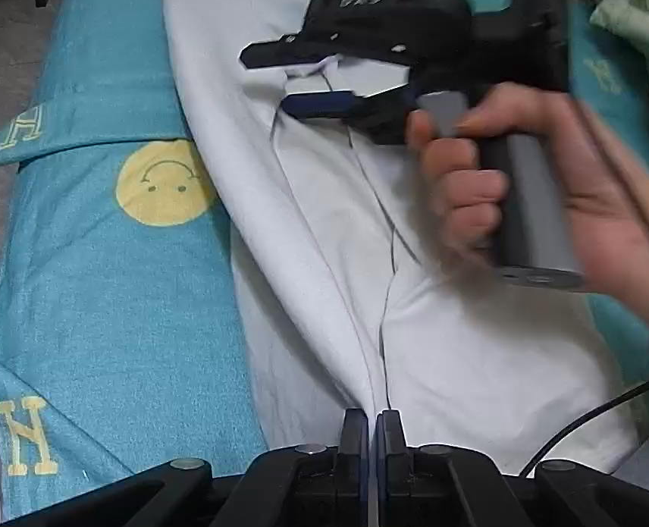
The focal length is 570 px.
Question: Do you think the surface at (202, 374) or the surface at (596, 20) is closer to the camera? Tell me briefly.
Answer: the surface at (202, 374)

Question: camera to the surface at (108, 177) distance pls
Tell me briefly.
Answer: Somewhere near 35.6 cm.

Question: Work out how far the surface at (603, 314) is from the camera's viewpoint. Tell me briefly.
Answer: 35.8 cm, roughly.

